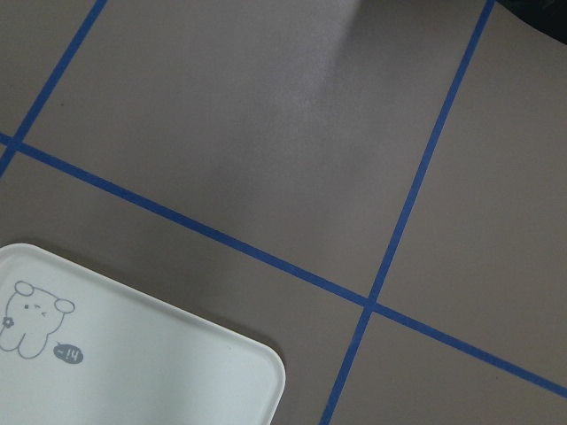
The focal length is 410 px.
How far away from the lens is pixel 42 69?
1.418 feet

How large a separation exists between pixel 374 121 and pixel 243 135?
0.503ft

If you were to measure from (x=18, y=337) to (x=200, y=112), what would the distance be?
0.283 m

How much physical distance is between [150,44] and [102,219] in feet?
0.658

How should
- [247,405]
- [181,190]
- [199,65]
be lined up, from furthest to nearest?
[199,65] → [181,190] → [247,405]

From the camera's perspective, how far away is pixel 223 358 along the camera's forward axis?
1.312 ft

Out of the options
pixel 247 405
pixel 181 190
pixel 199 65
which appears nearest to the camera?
pixel 247 405

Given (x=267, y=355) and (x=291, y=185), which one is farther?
(x=291, y=185)

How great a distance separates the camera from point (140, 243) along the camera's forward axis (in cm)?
41.3

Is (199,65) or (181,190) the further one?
(199,65)

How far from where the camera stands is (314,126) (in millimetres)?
463

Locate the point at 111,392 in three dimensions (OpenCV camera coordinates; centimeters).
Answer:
(-16.1, 17.0, 38.1)

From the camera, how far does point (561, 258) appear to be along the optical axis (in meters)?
0.473

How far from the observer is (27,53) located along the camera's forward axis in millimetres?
433

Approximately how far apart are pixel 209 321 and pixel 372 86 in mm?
322

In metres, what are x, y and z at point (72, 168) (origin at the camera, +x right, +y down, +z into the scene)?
(-0.215, -0.043, 0.416)

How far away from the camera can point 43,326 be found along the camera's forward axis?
0.384 metres

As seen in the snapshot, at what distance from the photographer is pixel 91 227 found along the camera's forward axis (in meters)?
0.410

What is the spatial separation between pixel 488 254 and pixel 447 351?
0.119m

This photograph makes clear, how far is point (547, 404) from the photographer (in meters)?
0.438

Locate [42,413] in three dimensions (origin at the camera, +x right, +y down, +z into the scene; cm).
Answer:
(-21.9, 18.4, 37.0)

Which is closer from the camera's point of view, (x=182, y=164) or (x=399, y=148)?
(x=182, y=164)

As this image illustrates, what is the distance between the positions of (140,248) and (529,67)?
51.7 cm
